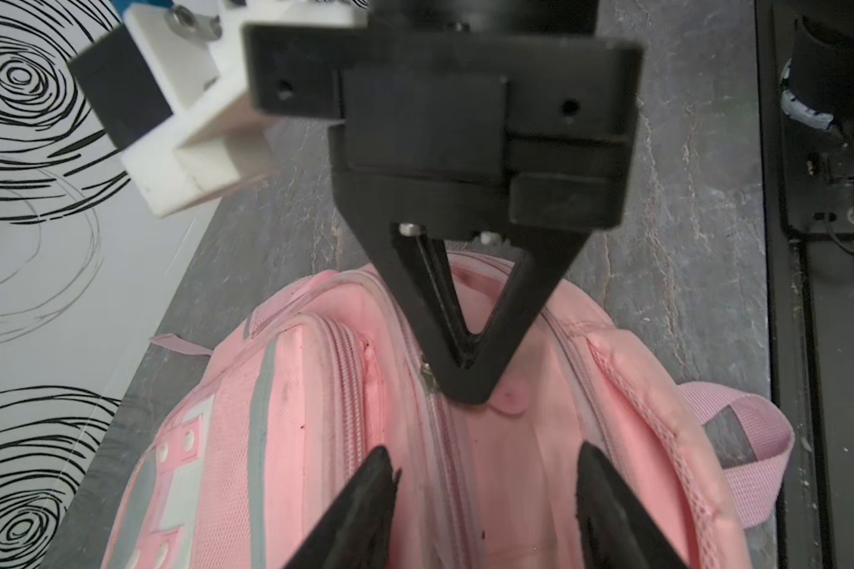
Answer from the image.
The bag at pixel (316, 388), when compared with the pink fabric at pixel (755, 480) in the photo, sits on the left.
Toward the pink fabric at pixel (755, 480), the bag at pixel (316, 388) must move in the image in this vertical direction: down.
